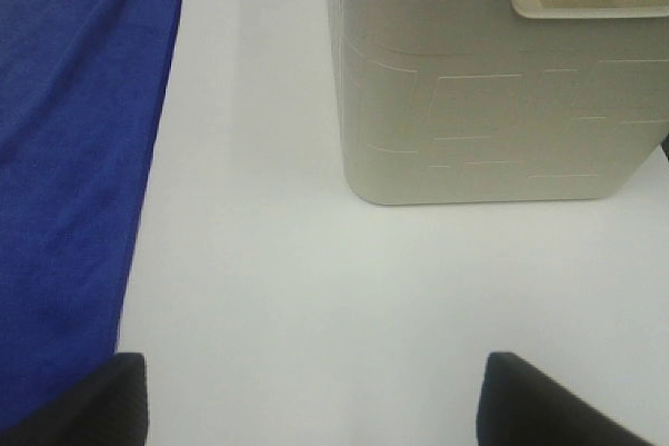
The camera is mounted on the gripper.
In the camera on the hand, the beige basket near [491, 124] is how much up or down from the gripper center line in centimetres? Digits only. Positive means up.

2.1

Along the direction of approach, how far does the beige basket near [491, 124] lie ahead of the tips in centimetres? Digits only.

24.3

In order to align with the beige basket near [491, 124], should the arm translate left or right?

right

